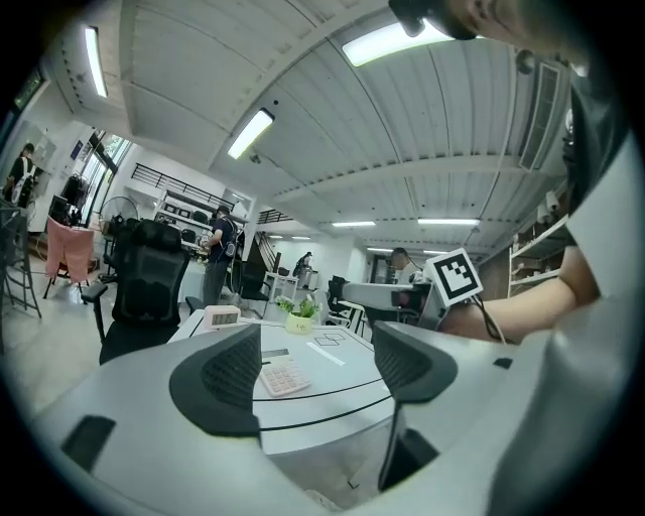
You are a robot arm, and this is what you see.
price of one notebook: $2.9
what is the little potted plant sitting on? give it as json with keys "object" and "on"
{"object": "potted plant", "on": "table"}

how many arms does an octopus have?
an octopus has eight arms.

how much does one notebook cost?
one notebook costs $2.9.

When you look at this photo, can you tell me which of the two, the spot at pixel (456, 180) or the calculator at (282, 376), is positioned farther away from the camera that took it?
The spot at pixel (456, 180)

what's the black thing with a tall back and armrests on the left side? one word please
chair

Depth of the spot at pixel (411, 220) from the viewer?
3.52 meters

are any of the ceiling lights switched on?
yes, they're lit

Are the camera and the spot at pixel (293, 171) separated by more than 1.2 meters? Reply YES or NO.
YES

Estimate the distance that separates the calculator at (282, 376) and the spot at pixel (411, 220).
4.19 meters

